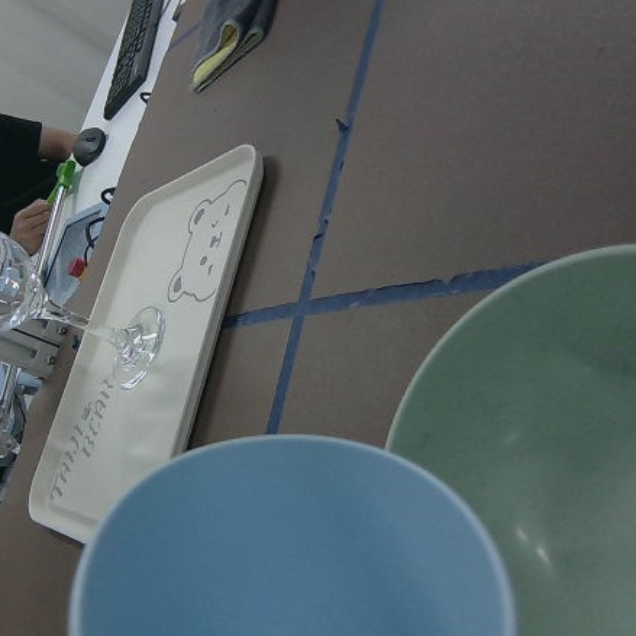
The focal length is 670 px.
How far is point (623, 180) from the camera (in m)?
0.263
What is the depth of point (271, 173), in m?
0.497
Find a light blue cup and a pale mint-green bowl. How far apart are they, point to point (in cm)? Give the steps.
Light blue cup: pixel (326, 570), depth: about 18.5 cm
Pale mint-green bowl: pixel (551, 407), depth: about 22.9 cm
Difference across the image: about 9.0 cm
Depth difference = 22.9 - 18.5 = 4.4 cm
Straight-line distance = sqrt(difference across the image^2 + depth difference^2) = sqrt(9.0^2 + 4.4^2) = 10.0 cm
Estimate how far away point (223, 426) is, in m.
0.415
